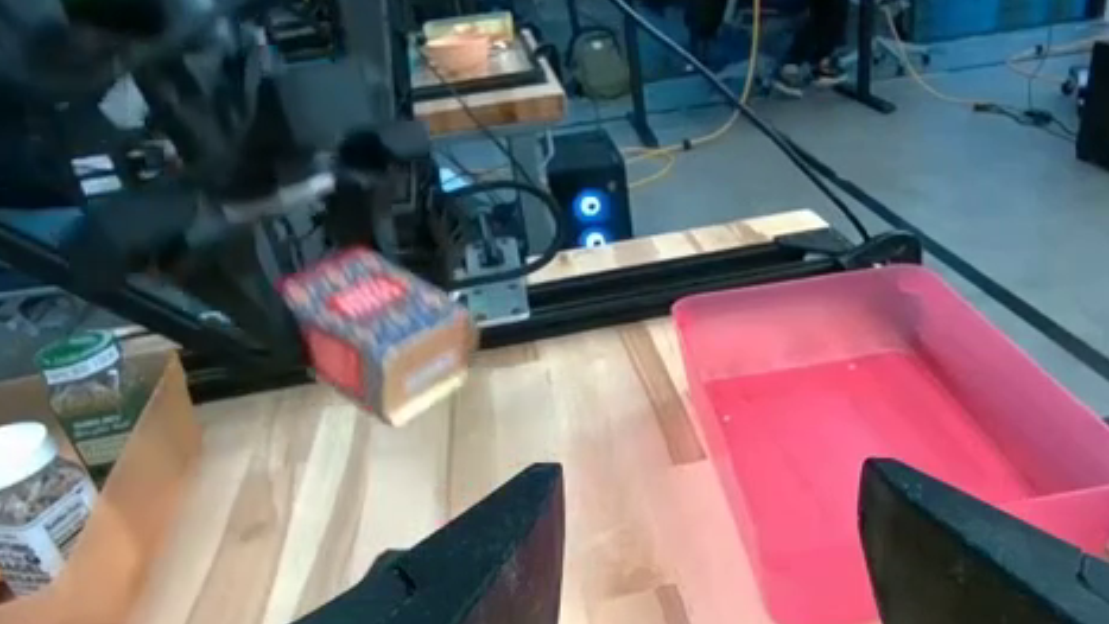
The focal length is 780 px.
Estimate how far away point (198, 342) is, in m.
0.602
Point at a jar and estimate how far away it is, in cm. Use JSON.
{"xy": [27, 492], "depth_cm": 38.6}
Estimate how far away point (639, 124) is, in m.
3.842
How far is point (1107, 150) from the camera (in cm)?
301.5
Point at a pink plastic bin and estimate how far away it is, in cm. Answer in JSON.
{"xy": [851, 366], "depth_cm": 60.3}
